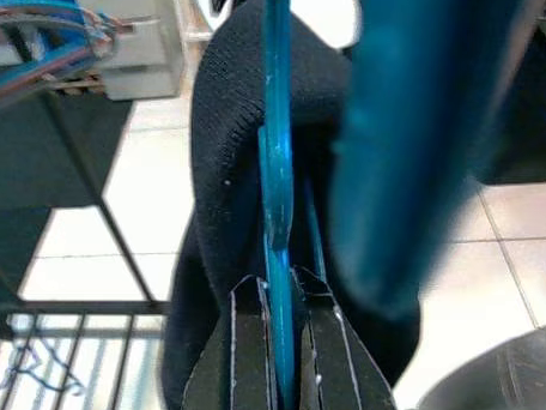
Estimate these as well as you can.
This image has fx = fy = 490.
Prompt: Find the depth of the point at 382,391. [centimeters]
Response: approximately 7.3cm

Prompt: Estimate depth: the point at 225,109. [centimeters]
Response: approximately 11.6cm

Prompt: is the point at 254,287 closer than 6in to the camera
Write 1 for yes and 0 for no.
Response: 1

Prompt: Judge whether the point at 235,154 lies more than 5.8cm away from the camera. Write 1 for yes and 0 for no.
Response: 1

